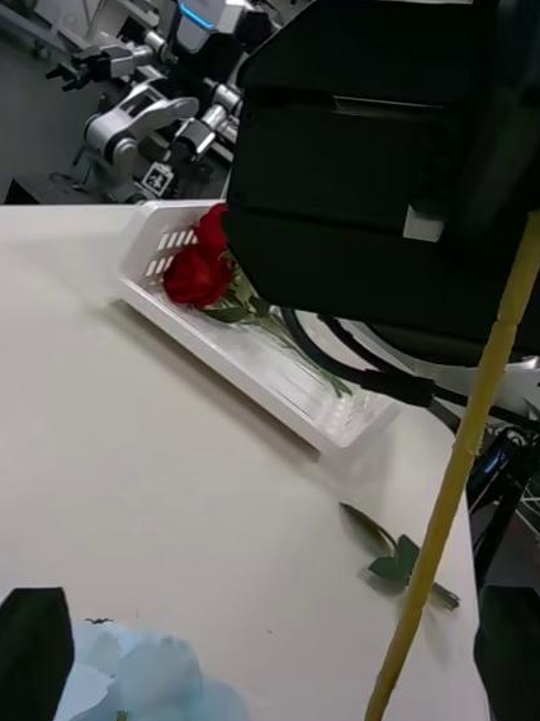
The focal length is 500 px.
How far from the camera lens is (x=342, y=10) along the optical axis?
0.10 m

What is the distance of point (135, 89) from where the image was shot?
77.66 inches

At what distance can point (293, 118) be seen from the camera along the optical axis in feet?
0.35

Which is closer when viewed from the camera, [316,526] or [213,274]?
[316,526]

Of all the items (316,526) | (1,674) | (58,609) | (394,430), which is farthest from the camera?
(394,430)

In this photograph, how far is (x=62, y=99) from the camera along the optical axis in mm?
4040

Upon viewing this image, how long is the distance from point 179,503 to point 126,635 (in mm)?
215

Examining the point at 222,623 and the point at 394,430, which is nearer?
the point at 222,623

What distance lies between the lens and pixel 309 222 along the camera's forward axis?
4.35 inches

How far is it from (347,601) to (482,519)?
99.7cm

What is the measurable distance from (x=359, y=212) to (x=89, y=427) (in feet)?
1.19

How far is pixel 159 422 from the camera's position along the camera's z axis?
469 millimetres

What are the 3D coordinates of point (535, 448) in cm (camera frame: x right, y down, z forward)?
(54.0, 18.0, 99.8)

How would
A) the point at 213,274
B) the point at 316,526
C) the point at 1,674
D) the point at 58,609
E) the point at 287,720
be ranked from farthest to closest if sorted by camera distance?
the point at 213,274
the point at 316,526
the point at 287,720
the point at 58,609
the point at 1,674

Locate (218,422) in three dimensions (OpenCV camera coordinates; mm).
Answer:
(-54, 65, 524)

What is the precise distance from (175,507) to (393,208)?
13.64 inches

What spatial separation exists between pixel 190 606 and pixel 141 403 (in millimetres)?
198

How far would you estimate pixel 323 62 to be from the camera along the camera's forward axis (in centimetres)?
10.4

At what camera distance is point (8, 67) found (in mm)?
3872

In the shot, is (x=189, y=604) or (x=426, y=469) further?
(x=426, y=469)

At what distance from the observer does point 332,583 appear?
43.5cm

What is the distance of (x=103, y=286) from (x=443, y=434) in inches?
24.53

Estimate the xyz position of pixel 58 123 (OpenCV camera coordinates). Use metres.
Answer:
(-1.502, -1.686, 3.512)
